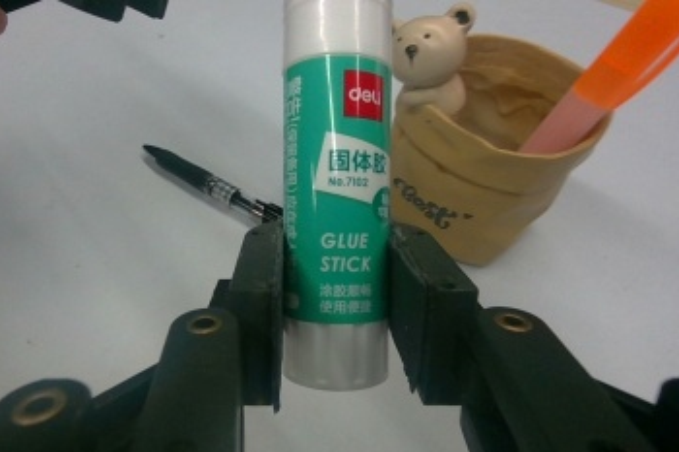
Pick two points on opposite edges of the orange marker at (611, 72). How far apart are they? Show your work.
Actual span ≈ 1.5 cm
Edge pixels: (597, 58), (633, 94)
Apparent span = √((633 - 597)² + (94 - 58)²) = 51 px
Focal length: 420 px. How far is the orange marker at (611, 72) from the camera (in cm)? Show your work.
Depth = focal length × actual span / apparent span = 420 × 1.5 / 51 = 12.4 cm
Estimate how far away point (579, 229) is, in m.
0.214
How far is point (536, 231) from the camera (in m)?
0.215
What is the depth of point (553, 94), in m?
0.178
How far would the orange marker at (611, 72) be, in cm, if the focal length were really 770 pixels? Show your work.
Depth = focal length × actual span / apparent span = 770 × 1.5 / 51 = 22.6 cm
